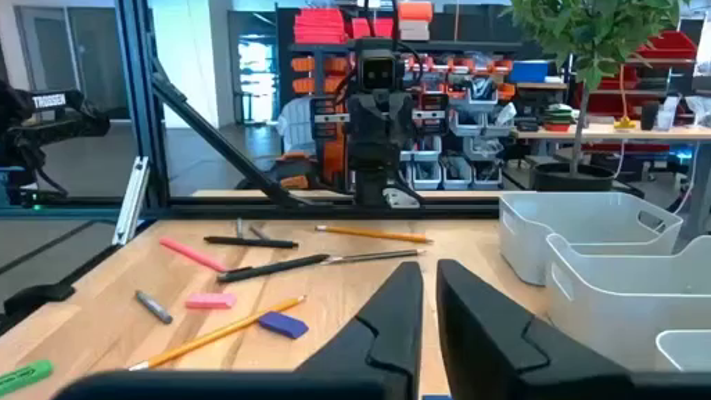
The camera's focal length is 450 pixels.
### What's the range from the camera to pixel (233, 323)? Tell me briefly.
I'd estimate 45.8 cm.

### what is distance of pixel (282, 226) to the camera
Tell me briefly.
Looks like 73.7 cm.

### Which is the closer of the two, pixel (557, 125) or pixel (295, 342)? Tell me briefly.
Looks like pixel (295, 342).

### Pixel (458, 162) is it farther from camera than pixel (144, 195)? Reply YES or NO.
YES

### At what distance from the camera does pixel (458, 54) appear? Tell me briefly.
I'd estimate 234.5 cm.

